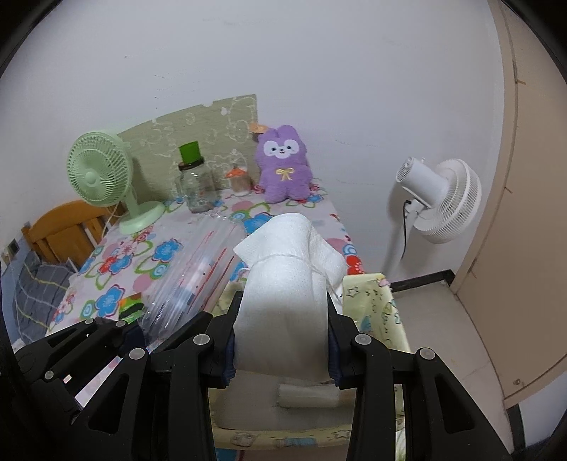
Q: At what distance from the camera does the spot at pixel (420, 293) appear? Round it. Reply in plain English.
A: The spot at pixel (420, 293) sits about 108 centimeters away.
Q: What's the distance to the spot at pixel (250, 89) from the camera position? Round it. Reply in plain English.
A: I'd say 49 centimeters.
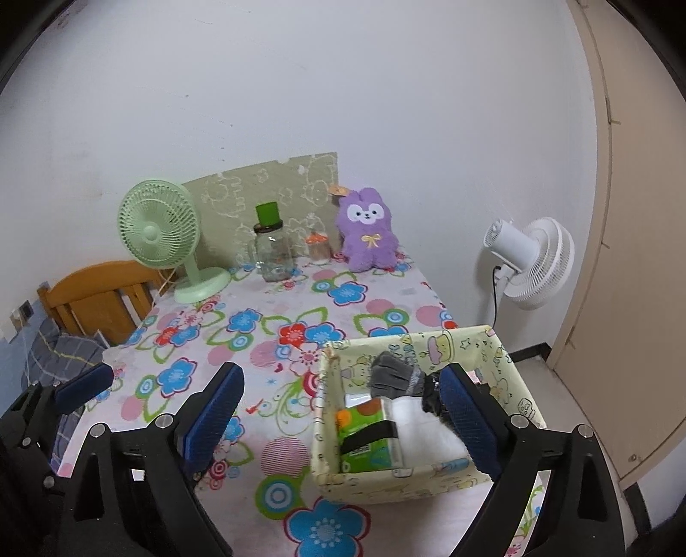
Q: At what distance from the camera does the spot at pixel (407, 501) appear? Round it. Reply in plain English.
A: The spot at pixel (407, 501) sits about 20 centimeters away.
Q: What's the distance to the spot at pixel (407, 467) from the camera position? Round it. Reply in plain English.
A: I'd say 19 centimeters.
